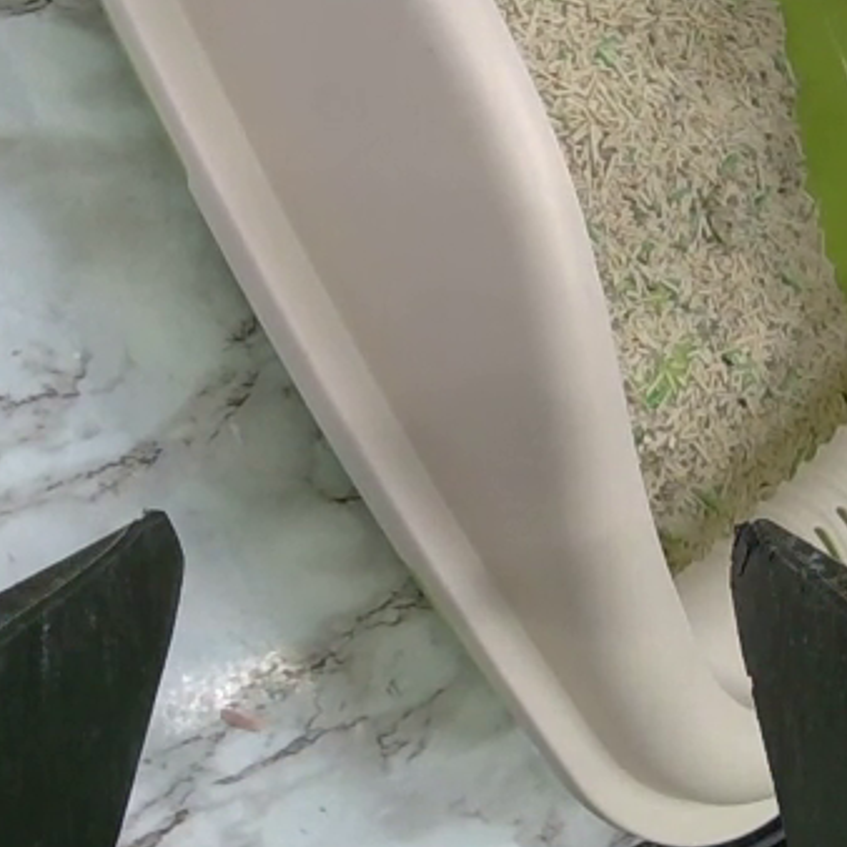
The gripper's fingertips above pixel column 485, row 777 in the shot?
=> Yes
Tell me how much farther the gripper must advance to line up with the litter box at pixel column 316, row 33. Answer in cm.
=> 8.9cm
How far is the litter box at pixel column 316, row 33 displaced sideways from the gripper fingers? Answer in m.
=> Left: 0.026m
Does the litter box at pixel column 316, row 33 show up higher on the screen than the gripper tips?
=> Yes
